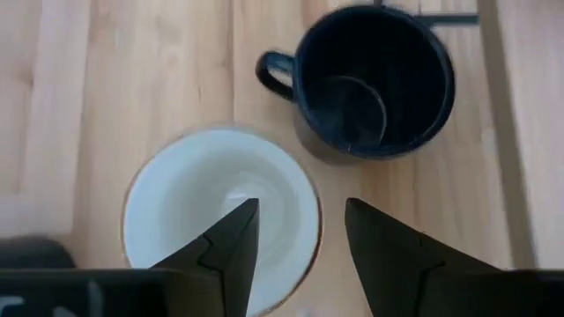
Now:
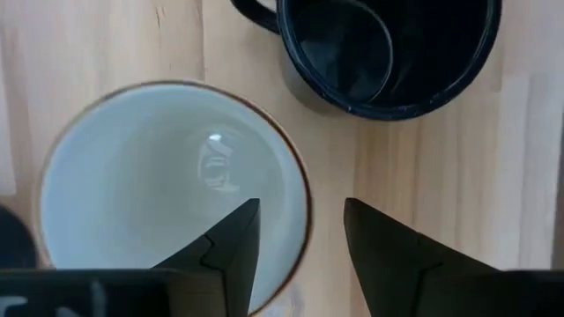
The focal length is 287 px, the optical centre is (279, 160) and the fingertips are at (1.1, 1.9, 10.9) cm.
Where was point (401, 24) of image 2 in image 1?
[388, 91]
